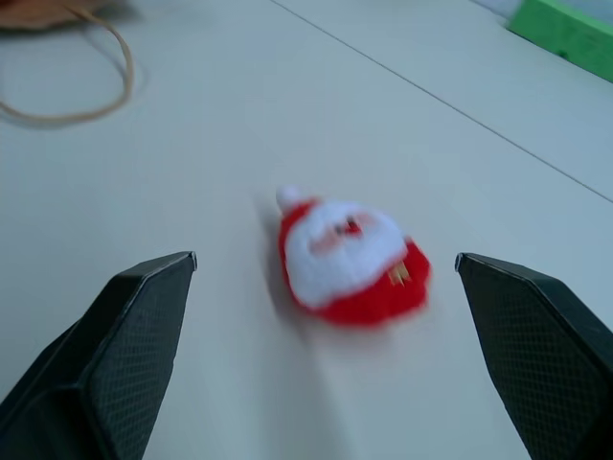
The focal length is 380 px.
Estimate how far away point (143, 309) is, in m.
0.070
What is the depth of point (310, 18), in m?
0.386
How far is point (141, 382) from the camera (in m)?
0.069
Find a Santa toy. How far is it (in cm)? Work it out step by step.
Position in the image: (354, 272)
Edges: (279, 246), (427, 284)
Size in pixels = sqrt((427 - 279)**2 + (284 - 246)**2) = 153 px
True size ~ 6.3 cm
Distance = focal length * true size / size in pixels = 380 * 6.3 / 153 = 15.6 cm
